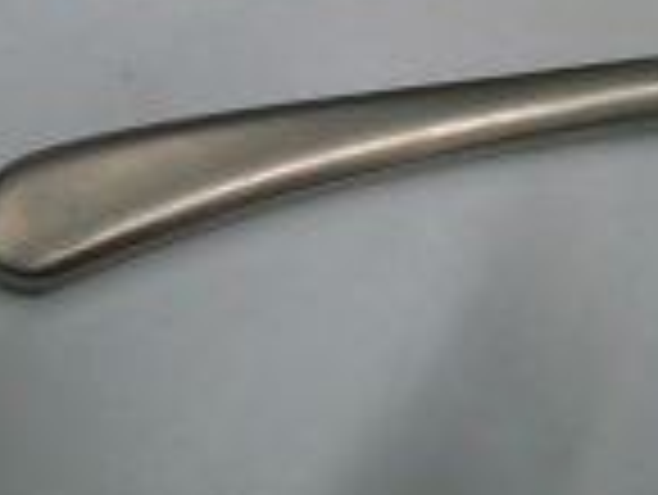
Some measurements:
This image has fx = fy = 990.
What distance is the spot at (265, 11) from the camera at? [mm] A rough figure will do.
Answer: Approx. 156 mm.
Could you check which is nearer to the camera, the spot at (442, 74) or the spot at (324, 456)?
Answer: The spot at (324, 456).
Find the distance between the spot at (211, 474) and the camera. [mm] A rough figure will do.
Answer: Approx. 120 mm.
